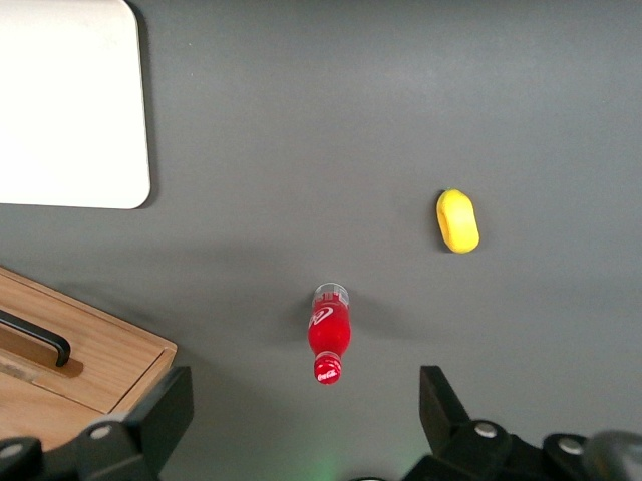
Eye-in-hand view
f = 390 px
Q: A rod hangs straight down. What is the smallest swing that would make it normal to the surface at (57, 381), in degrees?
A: 88
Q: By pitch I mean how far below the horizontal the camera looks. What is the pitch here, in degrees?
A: 75
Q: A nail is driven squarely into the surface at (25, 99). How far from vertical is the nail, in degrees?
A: 0
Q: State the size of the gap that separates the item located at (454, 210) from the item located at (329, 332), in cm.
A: 15
